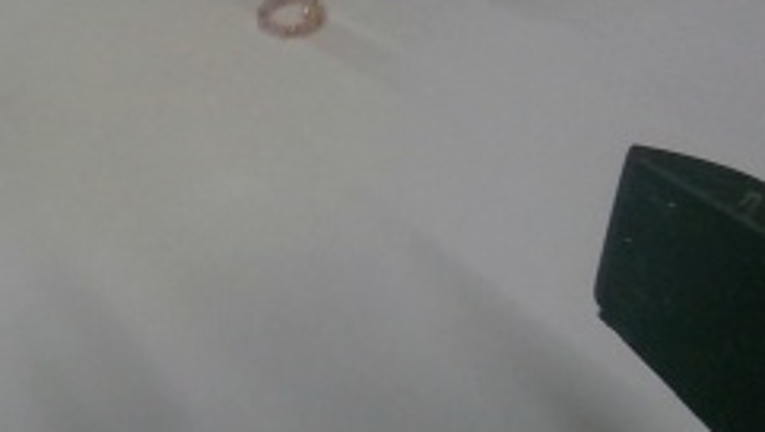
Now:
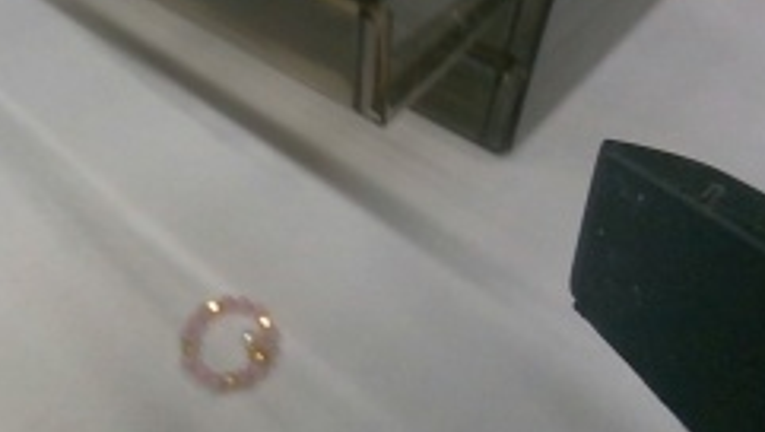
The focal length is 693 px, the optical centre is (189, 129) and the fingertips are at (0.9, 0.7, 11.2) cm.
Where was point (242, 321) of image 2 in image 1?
[300, 5]
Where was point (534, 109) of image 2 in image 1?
out of view
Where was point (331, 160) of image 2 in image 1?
out of view
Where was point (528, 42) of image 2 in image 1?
out of view
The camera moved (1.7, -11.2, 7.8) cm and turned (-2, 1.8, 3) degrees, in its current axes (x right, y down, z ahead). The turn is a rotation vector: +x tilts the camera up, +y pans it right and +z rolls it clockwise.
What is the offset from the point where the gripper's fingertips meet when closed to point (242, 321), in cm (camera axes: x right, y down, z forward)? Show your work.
Same point in image 1: (300, 5)
Lens distortion: small
Without the rotation = (300, 5) rotated by (2, -1.8, -3) degrees = (271, -25)
Shift in y = -25 - 321 = -346 px
Pixels from centre = -25 - 129 = -154 px
Depth = (focal length * move down - pixels from centre * move ahead) / shift = (693 * (-11.2) - (-154) * 7.8) / (-346) = (-7761.6 - (-1201.2)) / (-346) = -6560.4 / (-346) = 19.0 cm
Right of the camera = (x - centre x) * depth / focal length = (242 - 189) * 19.0 / 693 = 1.5 cm
Down from the camera = (y - centre y) * depth / focal length = (321 - 129) * 19.0 / 693 = 5.3 cm
From the fingertips = (right, down, depth) - fingertips = (1.5, 5.3, 19.0) - (0.9, 0.7, 11.2) = (0.6, 4.6, 7.8) cm
Between the fingers? no
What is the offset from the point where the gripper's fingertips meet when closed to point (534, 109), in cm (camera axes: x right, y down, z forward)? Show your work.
Same point in image 1: out of view, so can't triangulate
Depth ≈ 21.9 cm
Right of the camera = (x - centre x) * depth / focal length = (534 - 189) * 21.9 / 693 = 10.9 cm
Down from the camera = (y - centre y) * depth / focal length = (109 - 129) * 21.9 / 693 = -0.6 cm
From the fingertips = (right, down, depth) - fingertips = (10.9, -0.6, 21.9) - (0.9, 0.7, 11.2) = (10.0, -1.3, 10.7) cm
Between the fingers? no
